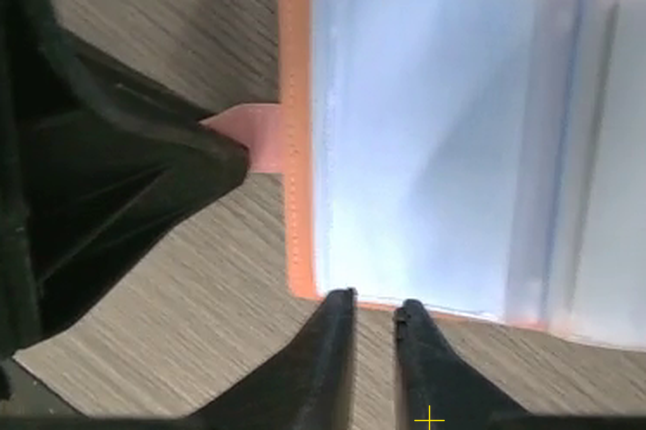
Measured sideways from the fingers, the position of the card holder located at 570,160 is 5.2 centimeters to the right.
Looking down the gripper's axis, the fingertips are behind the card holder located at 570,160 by 4.8 centimeters.
